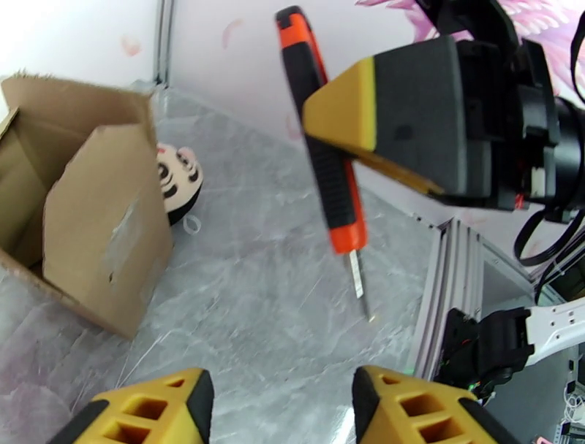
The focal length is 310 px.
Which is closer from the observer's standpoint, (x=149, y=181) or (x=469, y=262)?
(x=149, y=181)

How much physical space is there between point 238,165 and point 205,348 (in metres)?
0.290

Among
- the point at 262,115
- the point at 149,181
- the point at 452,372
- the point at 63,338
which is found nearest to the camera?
the point at 149,181

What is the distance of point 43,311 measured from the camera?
10.82 inches

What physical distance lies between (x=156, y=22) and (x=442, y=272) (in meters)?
0.758

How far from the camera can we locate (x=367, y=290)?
1.365ft

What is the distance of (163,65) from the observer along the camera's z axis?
59.0 cm

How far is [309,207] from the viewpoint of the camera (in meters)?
0.471

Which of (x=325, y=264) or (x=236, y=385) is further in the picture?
(x=325, y=264)

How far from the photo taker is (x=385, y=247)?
1.528 ft

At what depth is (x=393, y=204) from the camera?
1.779 ft

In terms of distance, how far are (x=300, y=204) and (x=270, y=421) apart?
0.311 m

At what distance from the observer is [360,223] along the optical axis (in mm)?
125

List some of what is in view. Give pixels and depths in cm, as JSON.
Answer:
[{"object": "open box", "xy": [88, 220], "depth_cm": 16.0}]

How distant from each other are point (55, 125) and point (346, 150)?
0.883 ft

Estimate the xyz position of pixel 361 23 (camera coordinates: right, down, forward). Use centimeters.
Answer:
(12.4, -33.2, 40.2)

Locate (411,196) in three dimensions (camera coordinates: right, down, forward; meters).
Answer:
(0.234, -0.059, 0.537)

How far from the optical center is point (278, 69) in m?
0.522
